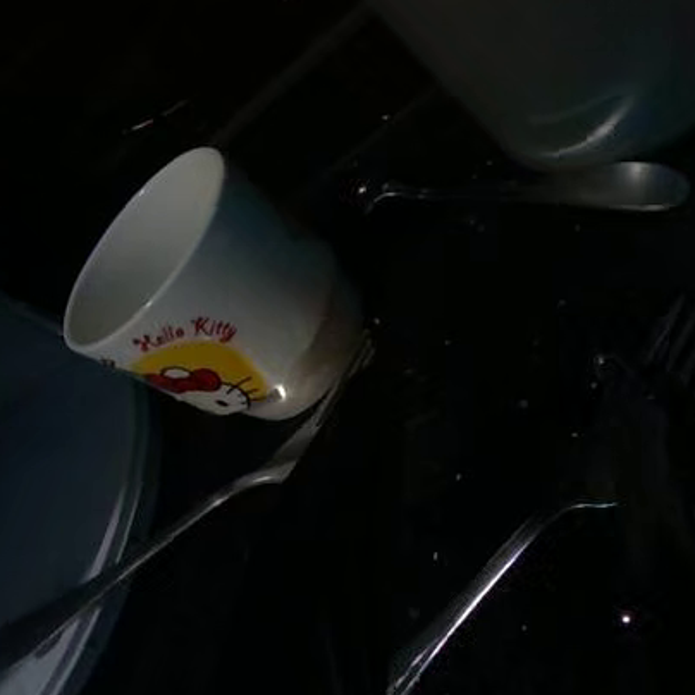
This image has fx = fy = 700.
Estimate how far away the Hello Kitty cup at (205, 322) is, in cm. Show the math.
Physical size ≈ 7.8 cm
Endpoints: (149, 387), (294, 220)
Size in the image = sqrt((294 - 149)^2 + (387 - 220)^2) = 221 px
Distance from the camera = focal length * physical size / size in the image = 700 * 7.8 / 221 = 24.7 cm
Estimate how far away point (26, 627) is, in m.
0.27
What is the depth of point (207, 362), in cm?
23.6
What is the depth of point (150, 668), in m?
0.25
